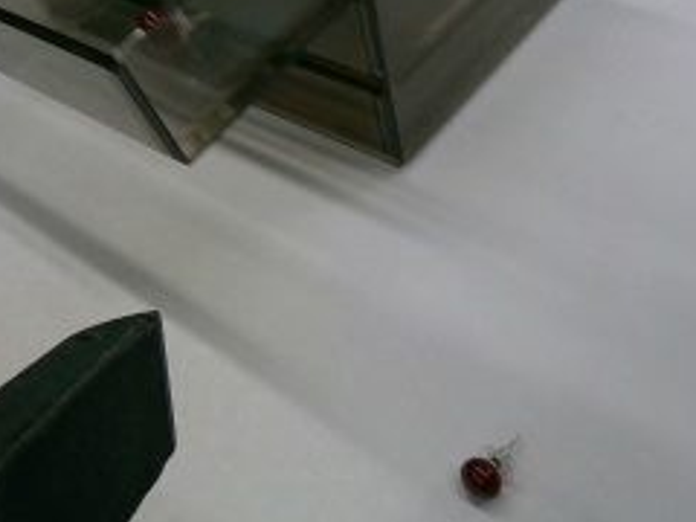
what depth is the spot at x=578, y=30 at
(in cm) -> Depth: 26.7 centimetres.
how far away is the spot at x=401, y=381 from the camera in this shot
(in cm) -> It's roughly 18.5 centimetres from the lens.
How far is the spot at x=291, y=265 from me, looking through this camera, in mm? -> Looks like 221 millimetres.
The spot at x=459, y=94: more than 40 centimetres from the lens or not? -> Nope.
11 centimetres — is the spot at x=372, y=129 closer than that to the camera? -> Nope.
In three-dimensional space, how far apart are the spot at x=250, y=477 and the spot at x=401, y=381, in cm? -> I get 5.0 centimetres.
